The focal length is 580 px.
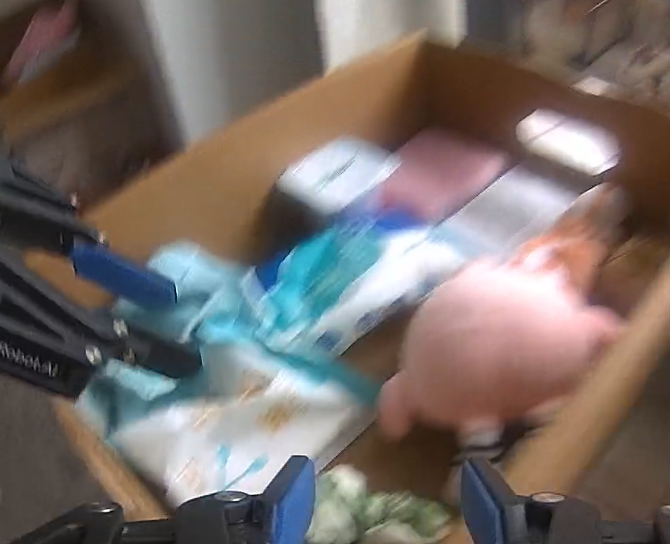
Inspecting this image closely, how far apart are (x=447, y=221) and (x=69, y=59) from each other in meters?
0.96

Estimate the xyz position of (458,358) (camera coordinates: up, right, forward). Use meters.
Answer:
(-0.044, 0.063, 0.294)

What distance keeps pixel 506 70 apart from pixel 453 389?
0.977 ft

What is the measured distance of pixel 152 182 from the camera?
387 mm

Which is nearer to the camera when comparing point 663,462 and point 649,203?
point 663,462

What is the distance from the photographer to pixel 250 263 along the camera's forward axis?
45.9 cm

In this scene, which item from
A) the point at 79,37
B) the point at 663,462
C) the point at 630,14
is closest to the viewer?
the point at 663,462

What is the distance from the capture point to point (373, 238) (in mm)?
438

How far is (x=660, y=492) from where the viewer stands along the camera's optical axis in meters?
0.26

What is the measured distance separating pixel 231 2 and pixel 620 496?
0.81 metres

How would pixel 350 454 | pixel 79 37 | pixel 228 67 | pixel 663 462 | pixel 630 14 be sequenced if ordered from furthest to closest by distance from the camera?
pixel 630 14, pixel 79 37, pixel 228 67, pixel 350 454, pixel 663 462

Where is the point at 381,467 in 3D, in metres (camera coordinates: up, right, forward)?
(-0.114, 0.026, 0.332)

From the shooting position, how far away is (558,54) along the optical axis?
1.56m

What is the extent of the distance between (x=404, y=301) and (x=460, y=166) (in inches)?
6.62

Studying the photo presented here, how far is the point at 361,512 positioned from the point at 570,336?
14.3 cm

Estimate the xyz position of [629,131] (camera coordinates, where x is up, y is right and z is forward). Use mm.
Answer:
(114, 223, 406)

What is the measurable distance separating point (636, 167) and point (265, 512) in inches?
16.57

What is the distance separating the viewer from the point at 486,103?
1.626 feet

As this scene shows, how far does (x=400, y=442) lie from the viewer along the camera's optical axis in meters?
0.34

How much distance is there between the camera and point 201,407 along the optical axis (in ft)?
1.09

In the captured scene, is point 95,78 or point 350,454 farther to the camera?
point 95,78

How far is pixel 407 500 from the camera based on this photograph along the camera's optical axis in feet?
0.97
